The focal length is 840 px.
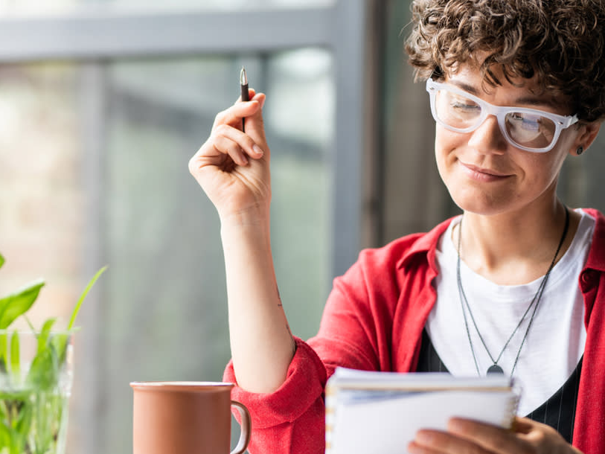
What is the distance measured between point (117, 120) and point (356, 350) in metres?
1.45

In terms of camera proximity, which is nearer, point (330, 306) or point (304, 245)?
point (330, 306)

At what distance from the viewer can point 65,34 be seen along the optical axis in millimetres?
2523

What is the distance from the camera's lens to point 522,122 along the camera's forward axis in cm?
123

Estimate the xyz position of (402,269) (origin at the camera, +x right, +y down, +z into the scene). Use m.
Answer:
(0.18, 0.08, 1.49)

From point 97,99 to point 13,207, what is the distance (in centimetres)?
43

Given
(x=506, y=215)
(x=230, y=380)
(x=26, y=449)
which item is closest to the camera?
(x=26, y=449)

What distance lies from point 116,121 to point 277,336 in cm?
160

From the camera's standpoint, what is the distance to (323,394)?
120 centimetres

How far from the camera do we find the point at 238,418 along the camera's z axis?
1060 millimetres

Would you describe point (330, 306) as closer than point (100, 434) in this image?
Yes

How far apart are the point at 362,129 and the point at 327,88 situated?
17cm

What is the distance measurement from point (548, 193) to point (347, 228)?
0.94 meters

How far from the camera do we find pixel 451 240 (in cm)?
151

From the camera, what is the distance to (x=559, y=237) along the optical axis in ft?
4.65

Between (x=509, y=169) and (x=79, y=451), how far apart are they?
1.75 metres

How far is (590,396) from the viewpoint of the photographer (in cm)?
122

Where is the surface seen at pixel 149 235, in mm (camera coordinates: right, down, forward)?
(-454, 25, 2521)

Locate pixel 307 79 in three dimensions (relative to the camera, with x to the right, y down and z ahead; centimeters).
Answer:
(2, -42, 239)

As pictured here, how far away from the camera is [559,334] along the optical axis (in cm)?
132

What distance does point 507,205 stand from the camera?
1284 millimetres

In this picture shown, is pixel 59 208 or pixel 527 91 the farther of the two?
pixel 59 208

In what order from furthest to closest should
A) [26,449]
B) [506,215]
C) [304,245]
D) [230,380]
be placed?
[304,245], [506,215], [230,380], [26,449]
